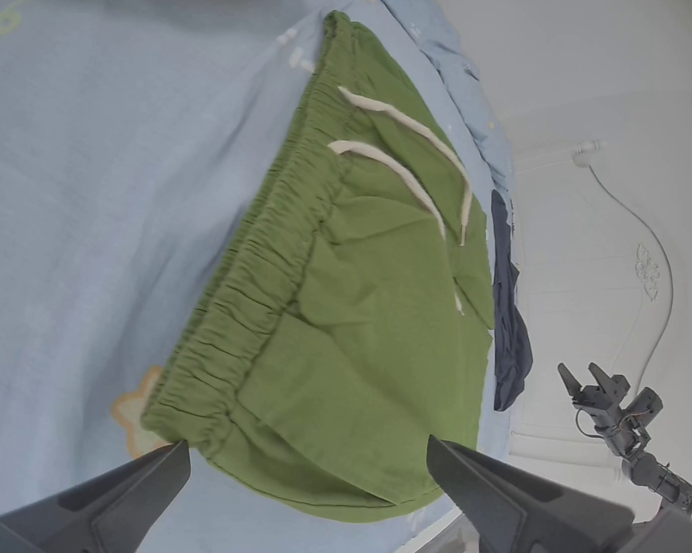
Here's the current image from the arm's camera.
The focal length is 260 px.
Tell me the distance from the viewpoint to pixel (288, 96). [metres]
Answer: 0.155m
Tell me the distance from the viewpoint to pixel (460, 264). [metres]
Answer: 0.297m
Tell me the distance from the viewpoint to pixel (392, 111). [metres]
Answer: 0.179m
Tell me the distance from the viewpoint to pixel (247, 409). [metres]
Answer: 0.093m
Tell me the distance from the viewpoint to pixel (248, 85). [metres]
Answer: 0.129m
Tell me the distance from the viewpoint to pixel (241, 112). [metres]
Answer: 0.125m
